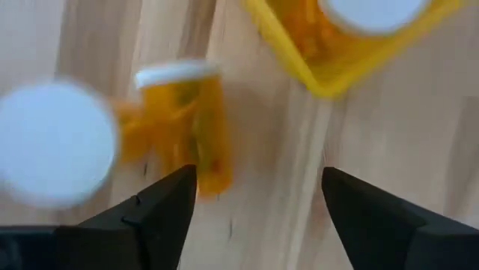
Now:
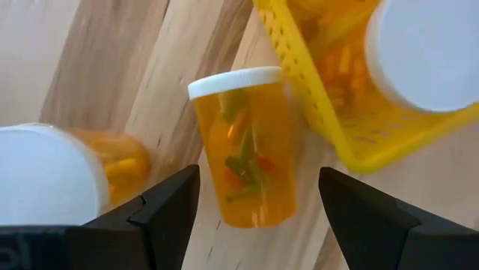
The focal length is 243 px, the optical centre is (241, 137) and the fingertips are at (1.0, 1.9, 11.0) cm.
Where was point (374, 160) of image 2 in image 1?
[339, 83]
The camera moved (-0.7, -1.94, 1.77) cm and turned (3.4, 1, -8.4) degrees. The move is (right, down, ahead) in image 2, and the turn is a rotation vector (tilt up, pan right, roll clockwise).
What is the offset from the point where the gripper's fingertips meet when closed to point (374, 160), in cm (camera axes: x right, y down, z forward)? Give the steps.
In image 1: (339, 83)
Lens distortion: small
Corrected for the turn = (339, 83) rotated by (-3.4, -1, 8.4) degrees = (339, 112)
Disparity in y = 112 - 160 = -48 px
Pixels from centre = 112 - 137 = -25 px
Depth = (focal length * move down - pixels from centre * move ahead) / disparity = (243 * (-1.94) - (-25) * 1.77) / (-48) = (-471.42 - (-44.25)) / (-48) = -427.17 / (-48) = 8.9 cm
Right of the camera = (x - centre x) * depth / focal length = (374 - 241) * 8.9 / 243 = 4.9 cm
Down from the camera = (y - centre y) * depth / focal length = (160 - 137) * 8.9 / 243 = 0.8 cm
From the fingertips = (right, down, depth) - fingertips = (4.9, 0.8, 8.9) - (1.0, 1.9, 11.0) = (3.9, -1.1, -2.1) cm
Between the fingers? maybe
